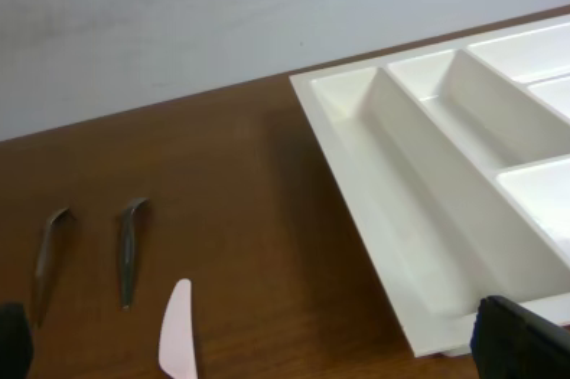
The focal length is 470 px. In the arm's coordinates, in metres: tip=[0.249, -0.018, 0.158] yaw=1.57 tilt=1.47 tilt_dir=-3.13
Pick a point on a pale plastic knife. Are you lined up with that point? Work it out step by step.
Pale plastic knife: pixel (175, 349)
Where the gripper would land if lowered straight down: below the picture
Error right in the picture ~ -0.080 m
Error up in the picture ~ 0.120 m
Picture right, in the arm's axes = (cos(yaw), sin(yaw)) = (cos(1.57), sin(1.57)) = (0.001, 1.000)
Picture up, in the arm's axes = (-sin(yaw), cos(yaw)) = (-1.000, 0.001)
Move = error right * picture right + error up * picture up = -0.080 * (0.001, 1.000) + 0.120 * (-1.000, 0.001) = (-0.120, -0.080) m
Target = tip + move = (0.249, -0.018) + (-0.120, -0.080) = (0.129, -0.098) m
Distance to move = sqrt((-0.120)**2 + (-0.080)**2) = 0.144 m
Lined up (within 0.02 m)? 0.144 >= 0.02, so no
